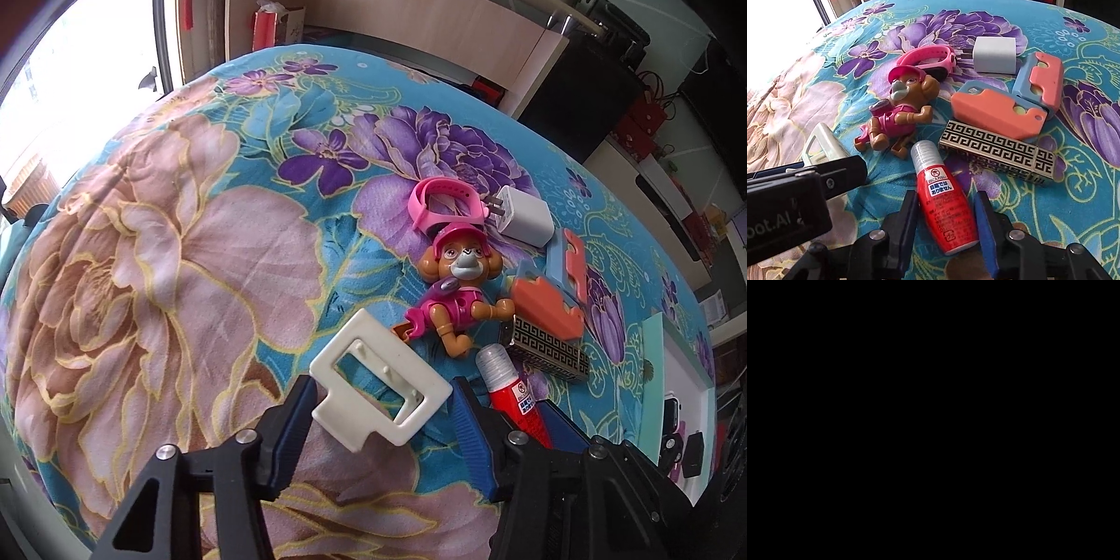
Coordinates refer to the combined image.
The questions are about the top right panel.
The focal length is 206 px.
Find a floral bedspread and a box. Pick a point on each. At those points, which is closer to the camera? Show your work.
Floral bedspread: at (1096, 74), depth ≈ 17.5 cm
Box: at (999, 155), depth ≈ 12.7 cm
Compare the depths: 12.7 < 17.5
Closer to the camera: box
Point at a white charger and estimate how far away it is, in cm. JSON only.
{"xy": [996, 54], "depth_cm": 17.8}
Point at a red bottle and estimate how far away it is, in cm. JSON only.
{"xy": [945, 202], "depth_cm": 11.0}
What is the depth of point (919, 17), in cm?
28.4
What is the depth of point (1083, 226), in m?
0.105
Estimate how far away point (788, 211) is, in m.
0.046
